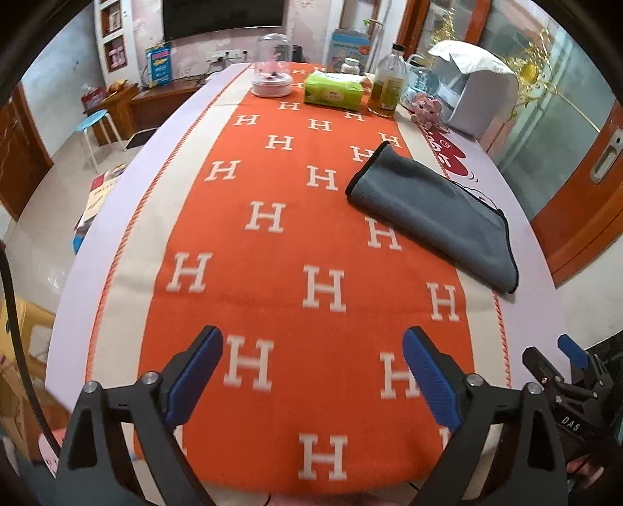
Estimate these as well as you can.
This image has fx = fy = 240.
Q1. does the towel at pixel (432, 214) exceed 70 centimetres in distance from the camera
Write 1 for yes and 0 for no.
A1. 0

Q2. When you look at this photo, can you tell me which of the two, the white appliance at pixel (479, 93) or point (113, 339), is positioned farther away from the camera that took it?
A2. white appliance at pixel (479, 93)

Q3. How much farther from the camera is the green tissue pack at pixel (335, 92) than point (203, 366)? Report lengths in cm. No need to be exact. Leave out the unit.
A3. 36

Q4. Which has the lower depth value, the domed jar at pixel (273, 76) or point (461, 356)?
A4. point (461, 356)

Q5. Tell me how far into the scene point (490, 236) sits, measured from the camera. Report lengths in cm. No need to be exact. Leave out the unit.
A5. 32

Q6. Looking at this photo, what's the depth of the pink toy at pixel (426, 111)? Report lengths in cm. No need to be exact. Leave out the unit.
A6. 48

Q7. For the log: distance between the domed jar at pixel (273, 76) and the towel at pixel (432, 214)? Report lengths in cm. No need to be exact. Leave out the unit.
A7. 50

